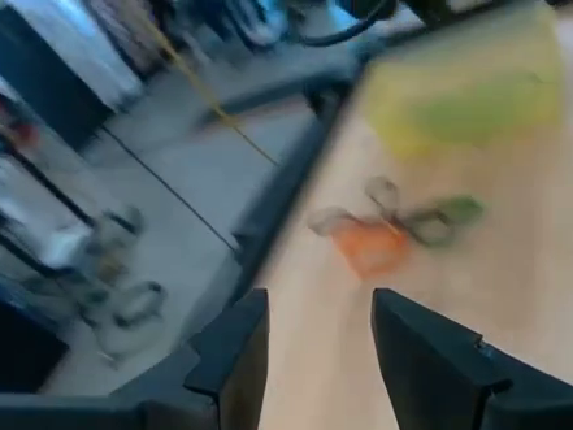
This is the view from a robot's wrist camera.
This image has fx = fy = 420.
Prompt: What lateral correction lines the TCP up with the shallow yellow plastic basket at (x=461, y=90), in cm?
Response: 15.4 cm right

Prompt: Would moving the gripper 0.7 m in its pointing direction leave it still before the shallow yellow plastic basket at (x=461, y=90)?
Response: no

